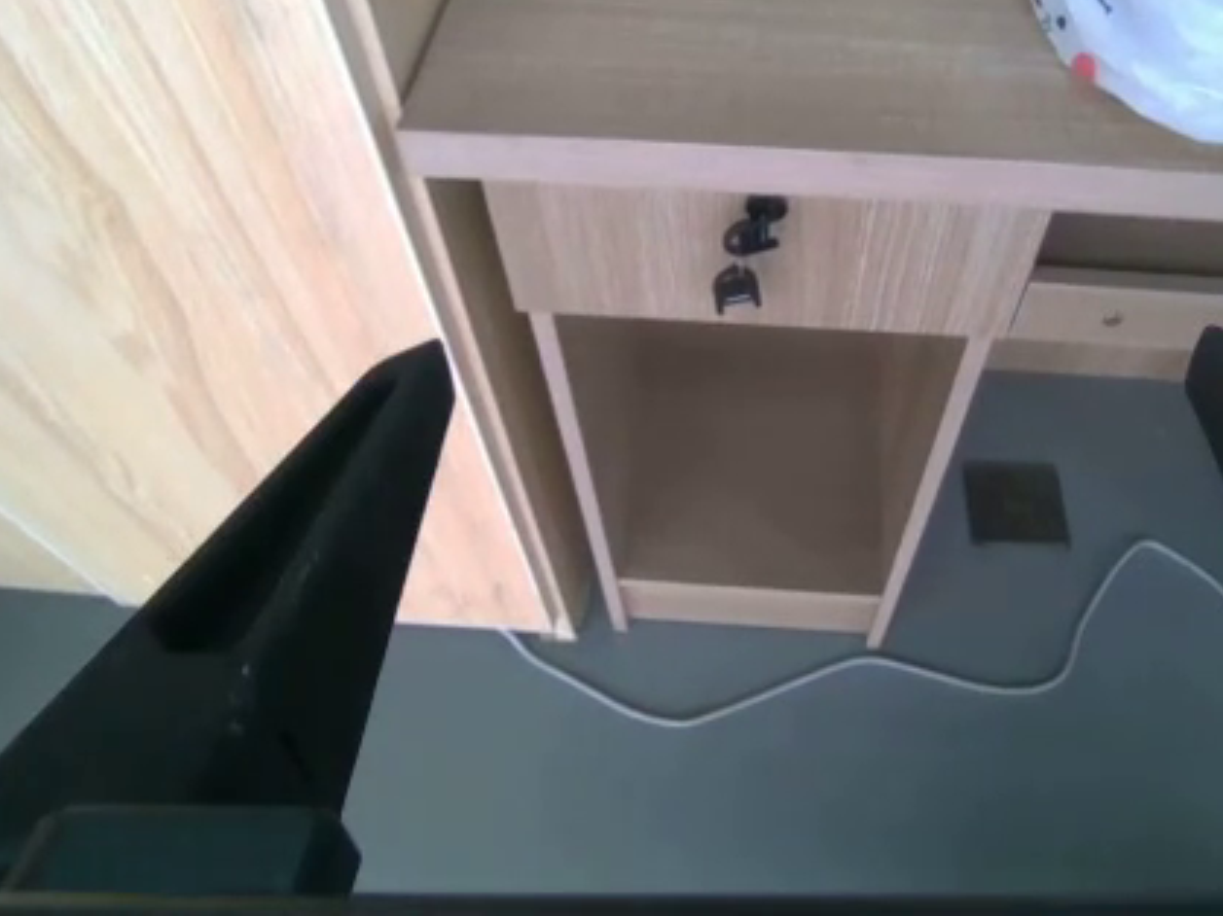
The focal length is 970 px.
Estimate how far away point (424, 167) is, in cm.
43.9
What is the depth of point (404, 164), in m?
0.452
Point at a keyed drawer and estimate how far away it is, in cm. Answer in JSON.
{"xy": [874, 264], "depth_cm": 49.9}
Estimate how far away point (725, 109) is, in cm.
43.7
